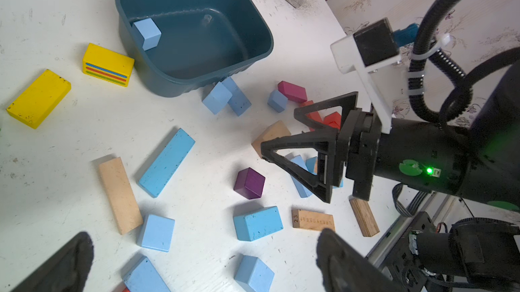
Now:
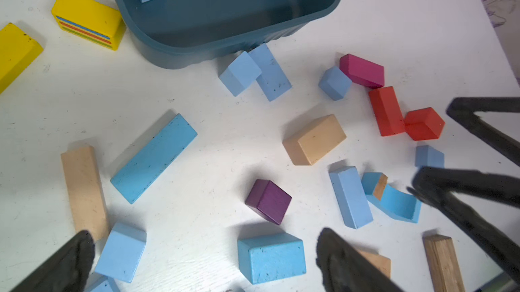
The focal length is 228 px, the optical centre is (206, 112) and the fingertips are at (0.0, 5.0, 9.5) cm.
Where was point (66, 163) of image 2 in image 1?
[102, 172]
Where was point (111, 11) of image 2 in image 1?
[126, 58]
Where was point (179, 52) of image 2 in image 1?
[183, 82]
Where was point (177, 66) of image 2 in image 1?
[174, 95]
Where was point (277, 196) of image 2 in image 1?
[256, 177]
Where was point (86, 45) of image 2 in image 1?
[103, 84]
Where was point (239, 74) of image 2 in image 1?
[218, 97]
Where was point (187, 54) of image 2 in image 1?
[186, 84]
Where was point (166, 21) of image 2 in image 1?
[164, 63]
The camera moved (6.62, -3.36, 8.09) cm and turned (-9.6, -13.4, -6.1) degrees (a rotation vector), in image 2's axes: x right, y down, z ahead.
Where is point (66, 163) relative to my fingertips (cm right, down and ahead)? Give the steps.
Same point in image 1: (102, 172)
Lens distortion: small
Without the rotation = (102, 172) rotated by (9.6, 13.4, 6.1) degrees = (160, 122)
Parallax in x = 160 − 66 = 94 px
Pixels from centre = 160 − 206 = -46 px
Depth = (focal length × move right − pixels from centre × move ahead) / parallax = (228 × 6.62 − (-46) × 8.09) / 94 = (1509.36 − (-372.14)) / 94 = 1881.5 / 94 = 20.0 cm
Right of the camera ≈ -12.3 cm
Down from the camera ≈ 4.2 cm
From the fingertips = (right, down, depth) − fingertips = (-12.3, 4.2, 20.0) − (0.0, 5.0, 9.5) = (-12.3, -0.8, 10.5) cm
Would the fingertips close on that exact spot? no
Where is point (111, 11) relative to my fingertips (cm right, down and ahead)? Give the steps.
Same point in image 1: (126, 58)
Lens distortion: small
Without the rotation = (126, 58) rotated by (9.6, 13.4, 6.1) degrees = (188, 14)
Parallax in x = 188 − 111 = 77 px
Pixels from centre = 188 − 206 = -18 px
Depth = (focal length × move right − pixels from centre × move ahead) / parallax = (228 × 6.62 − (-18) × 8.09) / 77 = (1509.36 − (-145.62)) / 77 = 1654.98 / 77 = 21.5 cm
Right of the camera ≈ -9.0 cm
Down from the camera ≈ -9.0 cm
From the fingertips = (right, down, depth) − fingertips = (-9.0, -9.0, 21.5) − (0.0, 5.0, 9.5) = (-9.0, -14.0, 12.0) cm
Would the fingertips close on that exact spot? no
